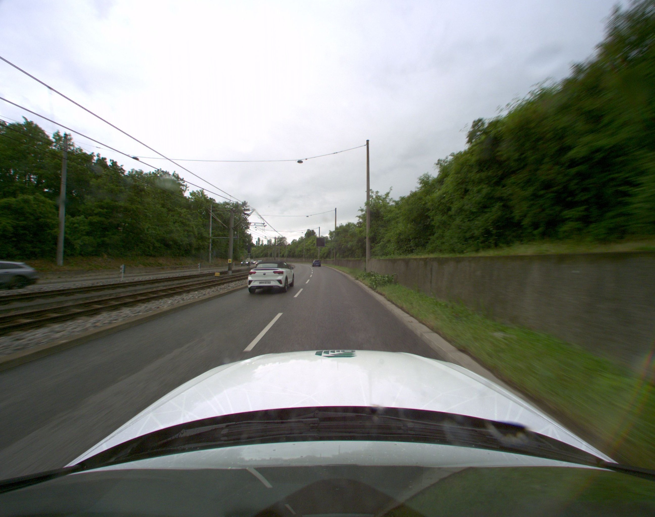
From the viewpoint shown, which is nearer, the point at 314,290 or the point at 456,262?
the point at 456,262

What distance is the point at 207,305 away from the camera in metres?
8.50

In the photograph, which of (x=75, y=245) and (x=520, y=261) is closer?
(x=520, y=261)

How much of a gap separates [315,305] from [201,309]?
3664 mm

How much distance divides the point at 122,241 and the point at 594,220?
126ft

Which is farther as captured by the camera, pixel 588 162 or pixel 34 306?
pixel 34 306

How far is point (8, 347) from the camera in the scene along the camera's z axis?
4.12 metres

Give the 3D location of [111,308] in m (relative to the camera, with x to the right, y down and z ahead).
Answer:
(-6.89, 1.58, 7.66)

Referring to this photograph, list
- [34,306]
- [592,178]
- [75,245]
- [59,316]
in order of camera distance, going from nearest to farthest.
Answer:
[592,178], [59,316], [34,306], [75,245]

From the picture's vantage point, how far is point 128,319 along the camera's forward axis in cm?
605

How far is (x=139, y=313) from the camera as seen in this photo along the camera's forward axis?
22.2 feet

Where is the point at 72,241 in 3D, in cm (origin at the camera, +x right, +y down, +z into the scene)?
(-2431, -146, 2293)

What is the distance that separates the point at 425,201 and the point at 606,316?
328 inches

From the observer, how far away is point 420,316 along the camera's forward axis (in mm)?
5636

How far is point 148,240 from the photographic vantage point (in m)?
32.1

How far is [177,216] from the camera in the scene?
4042 centimetres

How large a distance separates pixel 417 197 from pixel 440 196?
1.38m

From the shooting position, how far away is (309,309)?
7.45 meters

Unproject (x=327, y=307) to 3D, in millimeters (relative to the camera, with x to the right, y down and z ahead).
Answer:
(-135, 1582, 7827)

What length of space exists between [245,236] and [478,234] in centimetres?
7957

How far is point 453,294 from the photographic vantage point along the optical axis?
656 centimetres

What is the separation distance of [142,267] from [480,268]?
1379 inches

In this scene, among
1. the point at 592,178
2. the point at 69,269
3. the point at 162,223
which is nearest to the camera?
the point at 592,178
